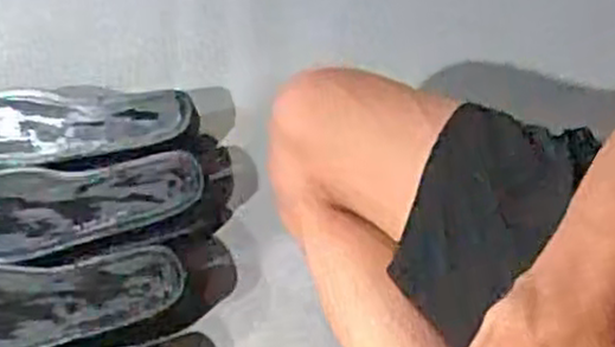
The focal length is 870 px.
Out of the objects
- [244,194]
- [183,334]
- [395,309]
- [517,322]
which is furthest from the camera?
[244,194]

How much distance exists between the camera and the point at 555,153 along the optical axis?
610 mm

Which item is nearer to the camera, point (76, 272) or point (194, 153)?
point (76, 272)

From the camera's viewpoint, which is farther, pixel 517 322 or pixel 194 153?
pixel 194 153

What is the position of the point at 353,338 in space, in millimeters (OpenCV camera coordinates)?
(32, 113, 594)

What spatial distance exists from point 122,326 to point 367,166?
0.26 m

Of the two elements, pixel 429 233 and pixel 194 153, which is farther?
pixel 194 153

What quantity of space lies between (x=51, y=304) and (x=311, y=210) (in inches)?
9.86

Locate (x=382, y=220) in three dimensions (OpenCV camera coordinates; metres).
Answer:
(0.054, 0.034, 0.627)

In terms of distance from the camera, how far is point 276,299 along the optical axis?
29.70 inches

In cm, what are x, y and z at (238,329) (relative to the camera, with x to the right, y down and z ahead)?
(-5.8, 13.3, 73.9)

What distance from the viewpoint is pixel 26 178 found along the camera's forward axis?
2.624 feet

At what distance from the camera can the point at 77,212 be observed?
30.29 inches

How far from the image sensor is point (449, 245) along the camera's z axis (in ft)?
2.05

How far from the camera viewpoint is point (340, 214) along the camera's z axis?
0.62 metres

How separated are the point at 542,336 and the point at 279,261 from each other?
466mm

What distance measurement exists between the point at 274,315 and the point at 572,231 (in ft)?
1.35

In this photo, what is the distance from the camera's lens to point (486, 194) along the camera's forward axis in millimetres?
616

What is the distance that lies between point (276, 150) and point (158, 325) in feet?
0.66

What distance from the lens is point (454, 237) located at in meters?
0.62

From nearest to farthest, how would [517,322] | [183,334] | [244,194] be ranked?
1. [517,322]
2. [183,334]
3. [244,194]

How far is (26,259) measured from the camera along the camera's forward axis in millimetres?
754

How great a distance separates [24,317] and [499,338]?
0.49 metres
